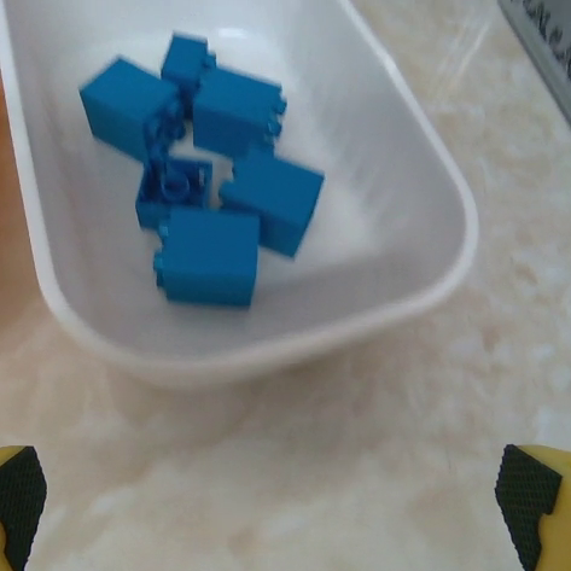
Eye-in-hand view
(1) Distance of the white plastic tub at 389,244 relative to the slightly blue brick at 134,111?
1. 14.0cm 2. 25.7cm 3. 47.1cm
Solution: 1. 14.0cm
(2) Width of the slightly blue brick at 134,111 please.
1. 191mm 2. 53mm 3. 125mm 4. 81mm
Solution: 2. 53mm
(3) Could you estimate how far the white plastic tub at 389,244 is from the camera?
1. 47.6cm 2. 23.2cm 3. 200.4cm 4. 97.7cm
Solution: 2. 23.2cm
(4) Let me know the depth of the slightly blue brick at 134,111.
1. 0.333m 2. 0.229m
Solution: 2. 0.229m
